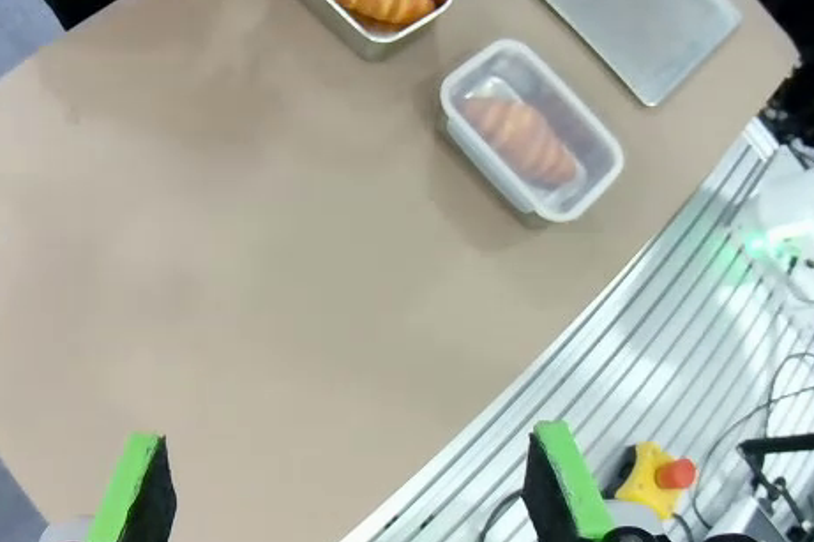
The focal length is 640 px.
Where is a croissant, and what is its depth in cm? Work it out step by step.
Location: (512, 126)
Endpoints: (486, 97), (565, 183)
Size in pixels = √((565 − 486)² + (183 − 97)²) = 117 px
Real size ≈ 12.7 cm
Depth = focal length × real size / size in pixels = 640 × 12.7 / 117 = 69.5 cm
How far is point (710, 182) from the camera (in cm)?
88.2
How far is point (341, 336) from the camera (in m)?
0.601
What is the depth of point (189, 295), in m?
0.589
